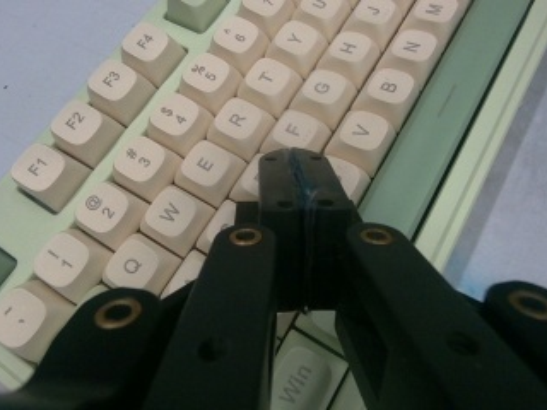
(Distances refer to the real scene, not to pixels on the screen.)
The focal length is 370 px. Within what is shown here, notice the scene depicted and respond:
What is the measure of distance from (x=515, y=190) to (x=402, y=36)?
0.067 m

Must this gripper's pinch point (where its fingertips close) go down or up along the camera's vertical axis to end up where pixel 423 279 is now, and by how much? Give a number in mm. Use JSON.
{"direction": "down", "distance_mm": 18}

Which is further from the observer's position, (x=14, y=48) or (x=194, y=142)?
(x=14, y=48)

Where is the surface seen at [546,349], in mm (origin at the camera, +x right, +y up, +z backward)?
(40, -21, -54)

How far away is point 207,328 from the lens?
0.180 ft

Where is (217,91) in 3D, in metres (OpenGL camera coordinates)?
(-0.019, 0.038, -0.125)

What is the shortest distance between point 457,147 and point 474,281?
0.044 metres

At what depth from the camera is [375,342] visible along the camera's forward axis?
75 millimetres

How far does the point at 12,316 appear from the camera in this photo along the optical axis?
102mm

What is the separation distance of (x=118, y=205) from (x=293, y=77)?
7.1cm

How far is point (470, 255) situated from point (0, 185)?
163 mm

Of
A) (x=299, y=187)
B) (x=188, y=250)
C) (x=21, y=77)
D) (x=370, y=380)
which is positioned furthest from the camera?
(x=21, y=77)

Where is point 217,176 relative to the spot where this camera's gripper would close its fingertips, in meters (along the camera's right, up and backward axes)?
(-0.021, 0.004, -0.008)

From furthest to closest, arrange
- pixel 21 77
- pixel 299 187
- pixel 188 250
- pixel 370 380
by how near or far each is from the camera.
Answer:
pixel 21 77 → pixel 188 250 → pixel 299 187 → pixel 370 380

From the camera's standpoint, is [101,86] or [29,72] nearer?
[101,86]

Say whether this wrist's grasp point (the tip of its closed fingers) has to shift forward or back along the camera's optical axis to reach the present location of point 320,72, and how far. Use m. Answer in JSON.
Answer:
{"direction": "forward", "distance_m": 0.018}

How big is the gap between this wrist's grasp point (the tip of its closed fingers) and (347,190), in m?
0.018

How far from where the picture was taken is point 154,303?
0.064 metres

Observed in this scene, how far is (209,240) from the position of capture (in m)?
0.108

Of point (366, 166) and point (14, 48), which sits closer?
point (366, 166)

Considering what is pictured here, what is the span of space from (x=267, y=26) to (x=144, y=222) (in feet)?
0.272

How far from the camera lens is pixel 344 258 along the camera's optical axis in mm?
79

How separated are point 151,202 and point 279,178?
0.048 m

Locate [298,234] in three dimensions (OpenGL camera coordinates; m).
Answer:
(0.005, -0.007, -0.083)

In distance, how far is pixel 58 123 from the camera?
12.2 centimetres

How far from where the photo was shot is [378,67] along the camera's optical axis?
0.127 metres

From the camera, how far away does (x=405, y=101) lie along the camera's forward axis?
0.119 m
